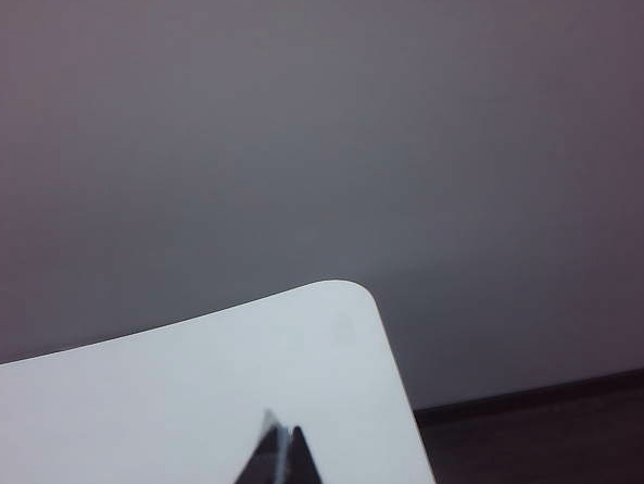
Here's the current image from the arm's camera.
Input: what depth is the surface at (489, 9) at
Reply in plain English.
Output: Estimated at 66.0 centimetres.
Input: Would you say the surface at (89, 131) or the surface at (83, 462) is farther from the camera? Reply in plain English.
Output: The surface at (89, 131) is farther.
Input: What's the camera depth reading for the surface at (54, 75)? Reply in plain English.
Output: Around 64.7 centimetres.
